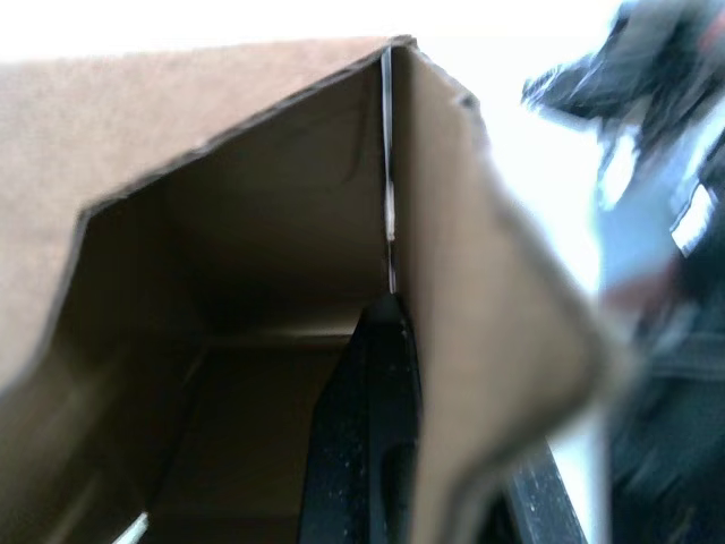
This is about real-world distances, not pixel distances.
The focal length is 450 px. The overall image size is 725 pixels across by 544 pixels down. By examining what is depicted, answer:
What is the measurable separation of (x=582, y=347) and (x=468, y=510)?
0.104 ft

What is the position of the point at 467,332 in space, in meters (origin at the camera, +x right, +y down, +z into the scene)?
(0.015, 0.009, 0.064)

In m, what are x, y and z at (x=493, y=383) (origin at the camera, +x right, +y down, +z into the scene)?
(0.016, 0.014, 0.055)

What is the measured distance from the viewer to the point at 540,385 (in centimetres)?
4.5

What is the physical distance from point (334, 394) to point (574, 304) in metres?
0.038

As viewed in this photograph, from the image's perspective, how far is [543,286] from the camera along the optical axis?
4.5 centimetres

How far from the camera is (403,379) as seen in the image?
70 mm

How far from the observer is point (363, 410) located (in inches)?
2.59

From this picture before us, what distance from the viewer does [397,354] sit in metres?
0.072

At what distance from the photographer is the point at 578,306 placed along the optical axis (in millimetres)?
40

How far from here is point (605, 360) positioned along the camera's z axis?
0.038 meters

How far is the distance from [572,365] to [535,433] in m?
0.012

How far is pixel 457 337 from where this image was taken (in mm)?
66

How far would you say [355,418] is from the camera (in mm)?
65

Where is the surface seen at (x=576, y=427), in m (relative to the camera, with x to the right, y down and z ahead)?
(0.020, 0.015, 0.041)
